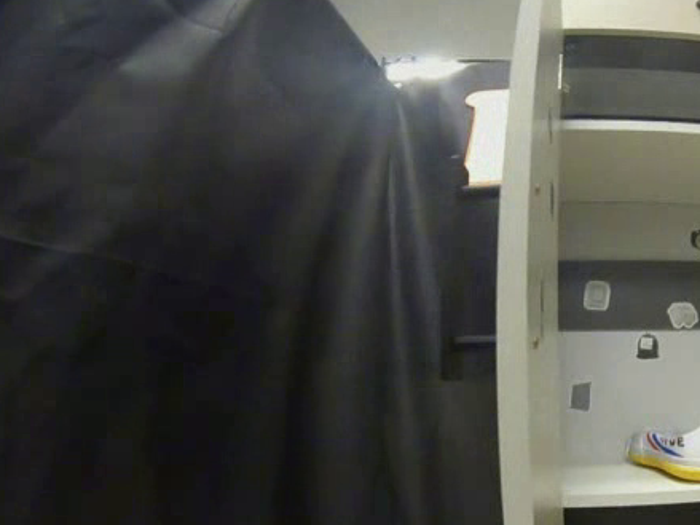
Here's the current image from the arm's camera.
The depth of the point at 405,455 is 104.0cm.
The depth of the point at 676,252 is 64.7cm.
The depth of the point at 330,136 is 107.1cm.
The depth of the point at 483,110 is 117.0cm.
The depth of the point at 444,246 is 113.1cm.
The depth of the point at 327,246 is 106.2cm.
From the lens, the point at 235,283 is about 77.8cm away.
